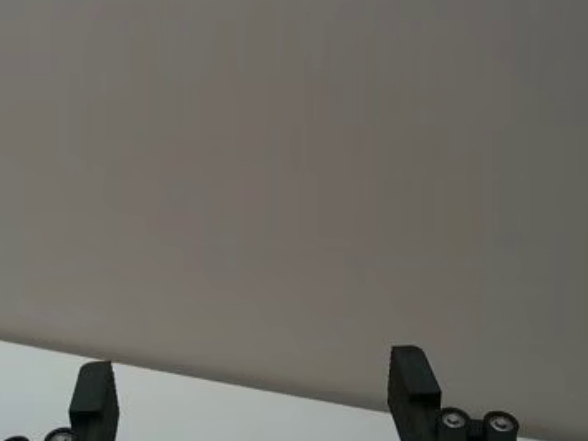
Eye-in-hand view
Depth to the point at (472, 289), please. 393 mm
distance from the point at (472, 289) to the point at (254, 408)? 157 mm
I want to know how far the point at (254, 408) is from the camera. 425 mm
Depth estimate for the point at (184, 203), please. 409 mm
